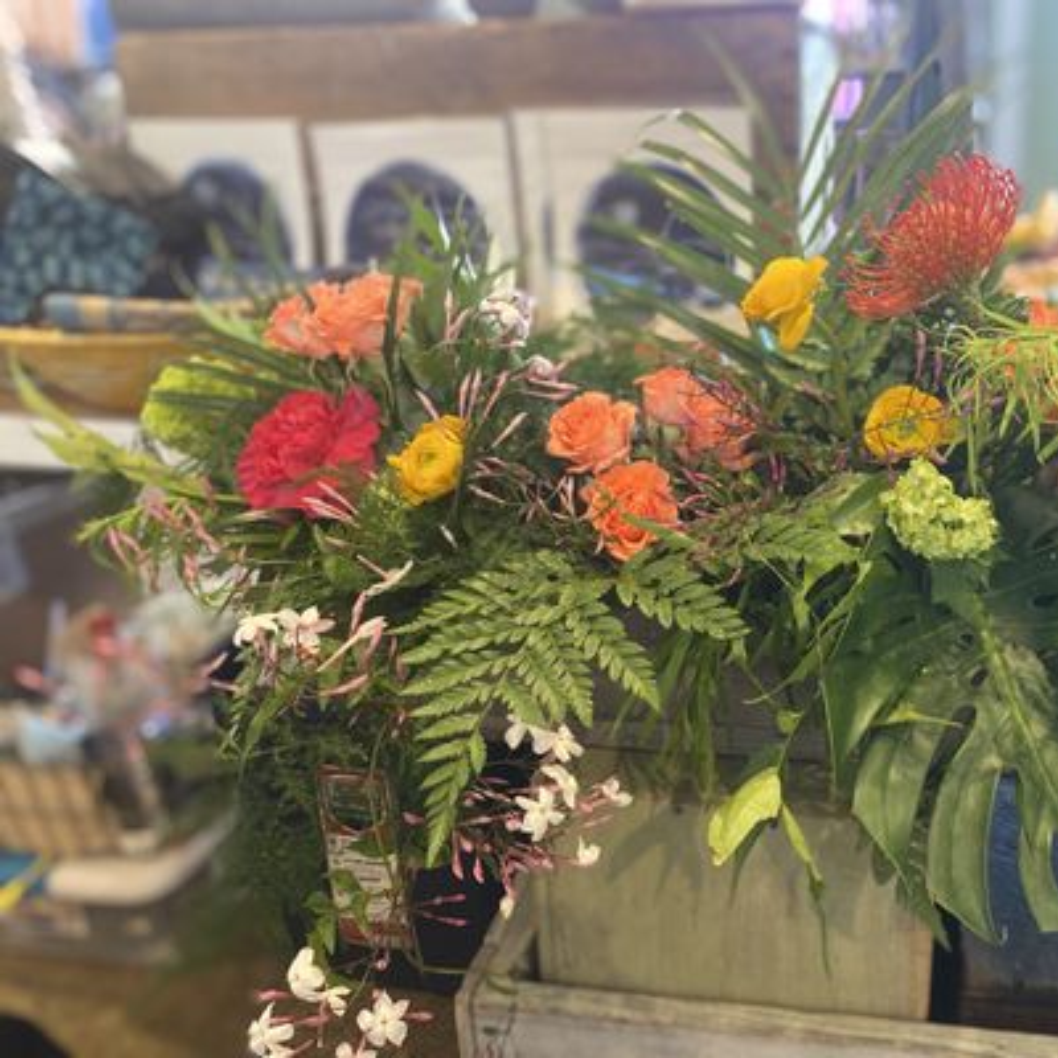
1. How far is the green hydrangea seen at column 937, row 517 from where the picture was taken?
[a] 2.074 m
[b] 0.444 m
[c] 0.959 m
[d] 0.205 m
c
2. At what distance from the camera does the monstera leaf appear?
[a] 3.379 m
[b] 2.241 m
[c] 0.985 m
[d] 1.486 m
c
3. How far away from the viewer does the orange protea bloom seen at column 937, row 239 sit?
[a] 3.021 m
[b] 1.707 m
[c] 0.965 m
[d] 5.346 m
c
